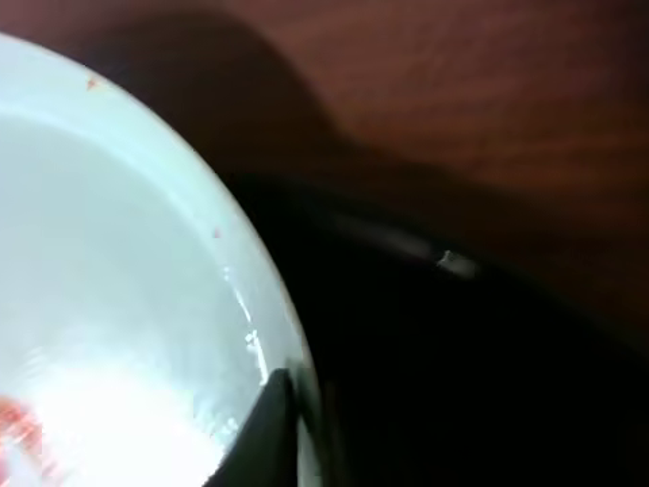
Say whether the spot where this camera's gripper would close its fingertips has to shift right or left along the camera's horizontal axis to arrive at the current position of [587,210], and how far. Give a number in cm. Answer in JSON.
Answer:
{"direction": "right", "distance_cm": 6.0}

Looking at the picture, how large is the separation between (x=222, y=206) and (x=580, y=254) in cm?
7.6

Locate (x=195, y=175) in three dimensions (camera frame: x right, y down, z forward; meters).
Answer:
(-0.030, -0.016, 0.099)

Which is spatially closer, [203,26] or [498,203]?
[498,203]

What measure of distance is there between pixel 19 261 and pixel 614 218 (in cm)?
14.9

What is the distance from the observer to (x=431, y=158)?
104 mm

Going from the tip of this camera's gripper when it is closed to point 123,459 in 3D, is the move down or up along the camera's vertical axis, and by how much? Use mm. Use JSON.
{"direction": "down", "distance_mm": 24}

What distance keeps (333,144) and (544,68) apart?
50 millimetres

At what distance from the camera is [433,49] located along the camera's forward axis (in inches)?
4.22

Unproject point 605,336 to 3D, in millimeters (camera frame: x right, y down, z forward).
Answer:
(52, 17, 84)

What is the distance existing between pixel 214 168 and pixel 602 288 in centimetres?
9.9

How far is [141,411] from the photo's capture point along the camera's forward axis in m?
0.113

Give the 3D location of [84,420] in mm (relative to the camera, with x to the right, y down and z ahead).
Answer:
(-67, 49, 118)

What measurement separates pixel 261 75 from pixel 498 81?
0.203 feet

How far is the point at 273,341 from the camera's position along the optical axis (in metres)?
0.097

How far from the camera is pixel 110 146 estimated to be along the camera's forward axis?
108 millimetres

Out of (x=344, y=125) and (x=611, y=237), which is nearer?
(x=611, y=237)

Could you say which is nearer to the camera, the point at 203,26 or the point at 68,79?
the point at 68,79

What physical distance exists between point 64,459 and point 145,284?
5.9cm

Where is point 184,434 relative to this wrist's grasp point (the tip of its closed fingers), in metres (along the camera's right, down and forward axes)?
(-0.030, 0.014, 0.015)

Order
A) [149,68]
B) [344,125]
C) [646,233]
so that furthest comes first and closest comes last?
[149,68], [344,125], [646,233]

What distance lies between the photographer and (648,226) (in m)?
0.089

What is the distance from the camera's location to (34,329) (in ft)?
0.397

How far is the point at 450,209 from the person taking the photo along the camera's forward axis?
10.2 cm

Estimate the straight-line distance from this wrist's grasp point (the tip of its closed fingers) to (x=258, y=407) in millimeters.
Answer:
22

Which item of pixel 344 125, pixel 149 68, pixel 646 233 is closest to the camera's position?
pixel 646 233

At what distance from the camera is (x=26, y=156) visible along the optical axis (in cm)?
11.5
